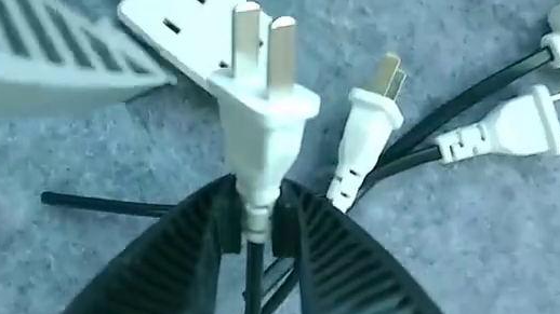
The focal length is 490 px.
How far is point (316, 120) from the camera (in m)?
0.16
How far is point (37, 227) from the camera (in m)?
0.15
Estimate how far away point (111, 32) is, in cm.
16.1
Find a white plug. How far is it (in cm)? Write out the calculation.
Pixel: (522, 128)
Opposite edges: (514, 98), (518, 155)
Apparent size = √((518 − 514)² + (155 − 98)²) = 57 px
Real size ≈ 1.8 cm
Depth = focal length × real size / apparent size = 490 × 1.8 / 57 = 15.5 cm
